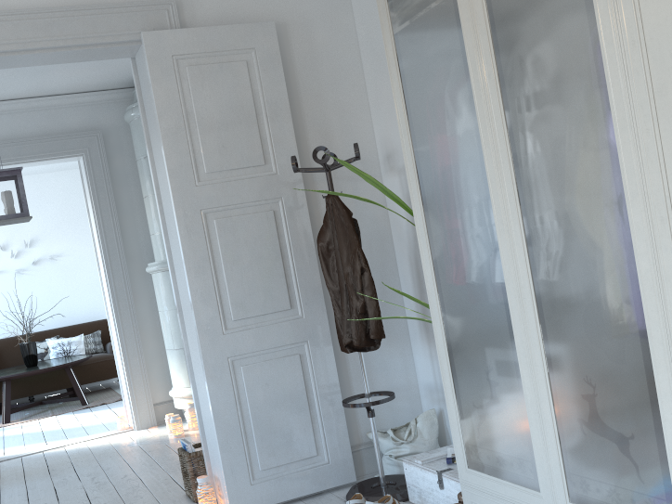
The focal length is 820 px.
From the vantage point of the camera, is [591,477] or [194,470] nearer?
[591,477]

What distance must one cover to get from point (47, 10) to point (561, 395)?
3.07m

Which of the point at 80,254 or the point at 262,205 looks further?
the point at 80,254

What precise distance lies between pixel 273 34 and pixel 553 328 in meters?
2.09

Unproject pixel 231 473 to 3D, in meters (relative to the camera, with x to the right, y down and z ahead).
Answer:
(-0.50, 1.06, 3.86)

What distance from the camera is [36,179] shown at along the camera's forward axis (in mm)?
10327

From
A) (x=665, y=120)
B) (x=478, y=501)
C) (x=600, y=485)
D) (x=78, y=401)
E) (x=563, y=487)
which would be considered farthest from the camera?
(x=78, y=401)

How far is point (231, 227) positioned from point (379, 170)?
2.93 feet

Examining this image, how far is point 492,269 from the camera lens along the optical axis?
4.67m

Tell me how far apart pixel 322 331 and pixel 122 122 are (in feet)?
11.8

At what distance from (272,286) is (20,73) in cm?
299

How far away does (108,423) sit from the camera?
7278mm

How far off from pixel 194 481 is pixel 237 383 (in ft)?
2.39

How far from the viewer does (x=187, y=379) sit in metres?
6.42

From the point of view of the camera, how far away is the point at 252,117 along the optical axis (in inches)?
158

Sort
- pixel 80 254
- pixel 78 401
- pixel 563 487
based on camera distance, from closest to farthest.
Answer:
pixel 563 487, pixel 78 401, pixel 80 254

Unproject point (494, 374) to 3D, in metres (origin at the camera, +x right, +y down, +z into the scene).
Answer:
(0.89, 0.70, 4.70)

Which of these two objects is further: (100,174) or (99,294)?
(99,294)

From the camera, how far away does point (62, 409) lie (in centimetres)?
868

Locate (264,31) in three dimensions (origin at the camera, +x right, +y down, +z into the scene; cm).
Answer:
(-35, -108, 408)

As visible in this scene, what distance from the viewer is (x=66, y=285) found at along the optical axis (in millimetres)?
10374

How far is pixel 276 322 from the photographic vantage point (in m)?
4.00

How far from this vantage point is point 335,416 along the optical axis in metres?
4.09
